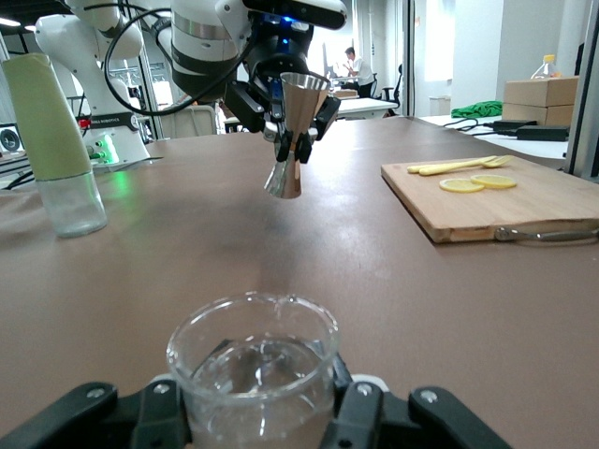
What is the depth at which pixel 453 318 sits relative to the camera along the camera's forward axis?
25.5 centimetres

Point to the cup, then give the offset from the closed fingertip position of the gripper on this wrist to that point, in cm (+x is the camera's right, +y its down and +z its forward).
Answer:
(254, 359), offset (-0.7, -0.9, -2.7)

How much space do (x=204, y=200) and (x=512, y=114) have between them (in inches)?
39.94

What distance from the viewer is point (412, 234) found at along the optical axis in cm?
40.2

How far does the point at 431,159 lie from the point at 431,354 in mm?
608

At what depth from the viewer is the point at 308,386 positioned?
11.3 cm

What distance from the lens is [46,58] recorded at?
45.8 cm

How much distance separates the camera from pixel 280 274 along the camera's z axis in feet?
1.124

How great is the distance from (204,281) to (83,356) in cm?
11.7

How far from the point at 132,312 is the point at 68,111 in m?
0.336

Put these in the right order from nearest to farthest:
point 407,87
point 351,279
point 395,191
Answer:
point 351,279 < point 395,191 < point 407,87

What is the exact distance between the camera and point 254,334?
18.8cm

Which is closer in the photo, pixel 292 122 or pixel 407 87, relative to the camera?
pixel 292 122

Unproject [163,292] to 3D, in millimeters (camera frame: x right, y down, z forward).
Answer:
(-127, 61, 330)

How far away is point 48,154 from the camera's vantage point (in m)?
0.467

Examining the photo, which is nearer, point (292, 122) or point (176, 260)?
point (292, 122)

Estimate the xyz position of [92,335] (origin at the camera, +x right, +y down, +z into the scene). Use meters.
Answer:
(-0.162, 0.084, 0.277)

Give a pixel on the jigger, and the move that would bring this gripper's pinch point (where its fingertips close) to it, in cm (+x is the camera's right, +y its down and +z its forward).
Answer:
(297,131), offset (0.6, -15.0, 18.0)

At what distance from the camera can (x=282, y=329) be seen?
191mm
